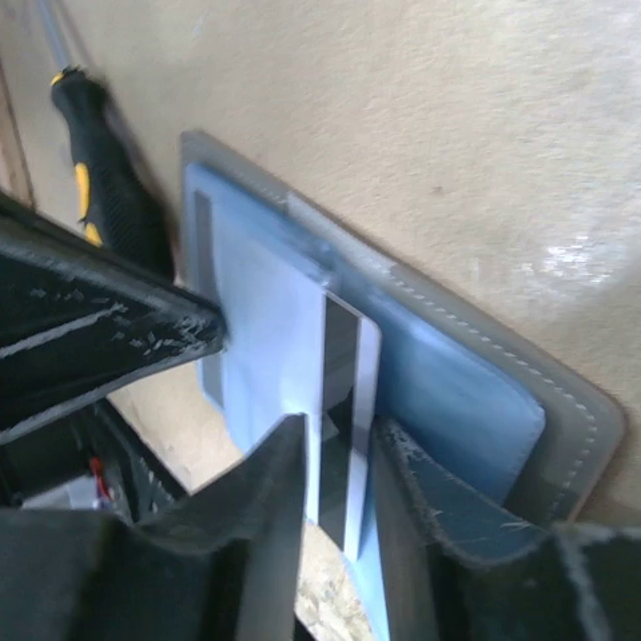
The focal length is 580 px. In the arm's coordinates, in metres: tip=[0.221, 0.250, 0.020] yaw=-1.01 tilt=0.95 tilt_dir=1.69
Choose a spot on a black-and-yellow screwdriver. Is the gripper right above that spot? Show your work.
Black-and-yellow screwdriver: pixel (120, 210)
Going straight down, the gripper lands at: (355, 423)
Error right in the image ≈ -0.123 m
Error up in the image ≈ 0.034 m
Image right, in the arm's axes = (cos(yaw), sin(yaw)) = (cos(-1.01), sin(-1.01)) = (0.532, -0.847)
Image up, in the arm's axes = (-sin(yaw), cos(yaw)) = (0.847, 0.532)
Move = error right × image right + error up × image up = -0.123 × (0.532, -0.847) + 0.034 × (0.847, 0.532) = (-0.037, 0.122) m
Goal = tip + move = (0.221, 0.250) + (-0.037, 0.122) = (0.184, 0.372) m
Length of the move = √((-0.037)² + 0.122²) = 0.127 m
Lined up (within 0.02 m)? 0.127 ≥ 0.02, so no
